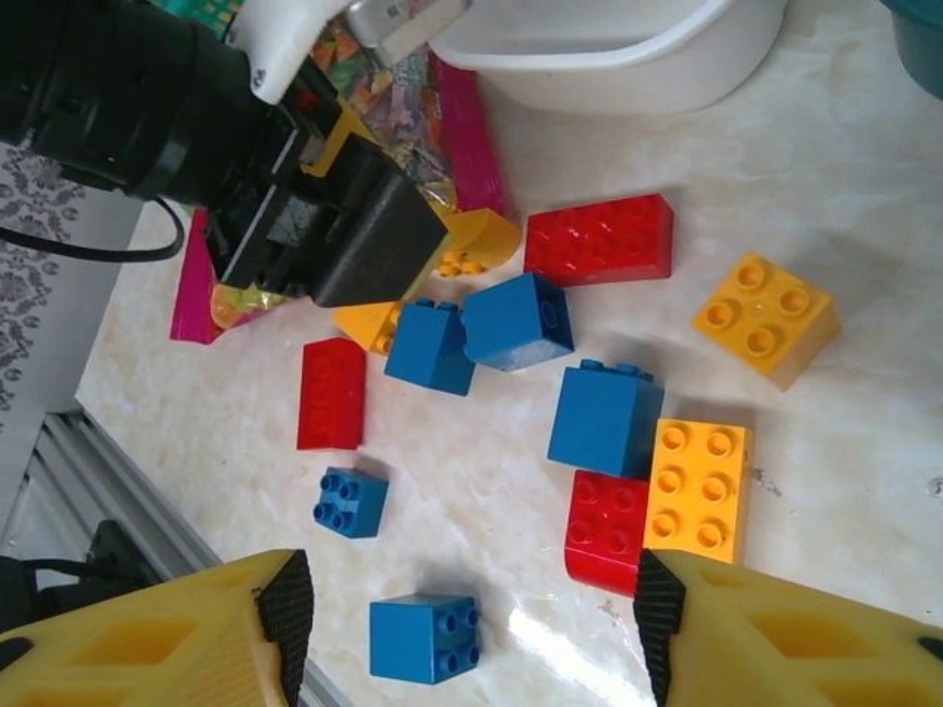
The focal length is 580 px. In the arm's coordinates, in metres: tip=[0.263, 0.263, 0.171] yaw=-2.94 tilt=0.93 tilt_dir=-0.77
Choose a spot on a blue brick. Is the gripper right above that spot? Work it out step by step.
Blue brick: pixel (425, 638)
Where the gripper would land: (710, 546)
Gap right in the picture ≈ -0.119 m
Gap up in the picture ≈ -0.040 m
Picture right, in the arm's axes = (cos(yaw), sin(yaw)) = (cos(-2.94), sin(-2.94)) = (-0.980, -0.200)
Picture up, in the arm's axes = (-sin(yaw), cos(yaw)) = (0.200, -0.980)
Move = gap right × picture right + gap up × picture up = -0.119 × (-0.980, -0.200) + (-0.040) × (0.200, -0.980) = (0.109, 0.063) m
New position = tip + move = (0.263, 0.263) + (0.109, 0.063) = (0.372, 0.326) m
Distance to move = √(0.109² + 0.063²) = 0.126 m
Lined up (within 0.02 m)? 0.126 ≥ 0.02, so no
